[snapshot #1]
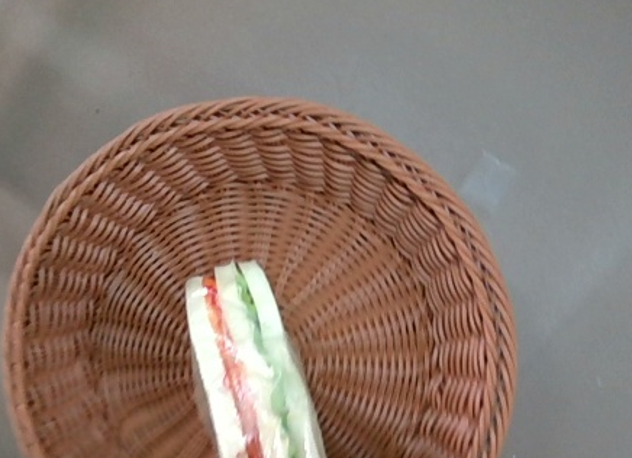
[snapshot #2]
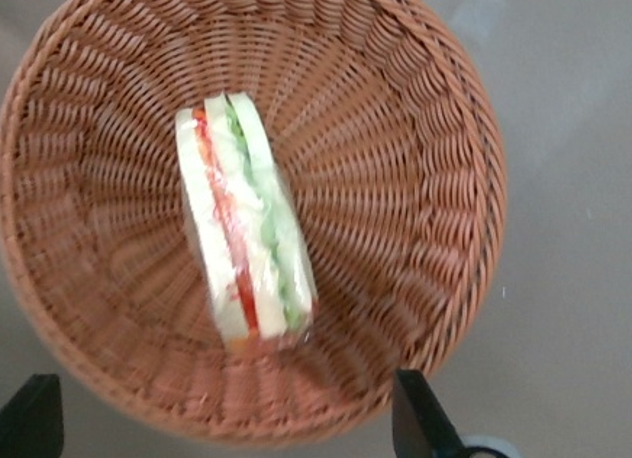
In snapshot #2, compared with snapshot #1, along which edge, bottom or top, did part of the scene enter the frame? bottom
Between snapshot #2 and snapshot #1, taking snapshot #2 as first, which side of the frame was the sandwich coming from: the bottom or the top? the top
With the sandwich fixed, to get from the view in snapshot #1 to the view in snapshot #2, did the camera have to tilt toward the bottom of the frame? yes
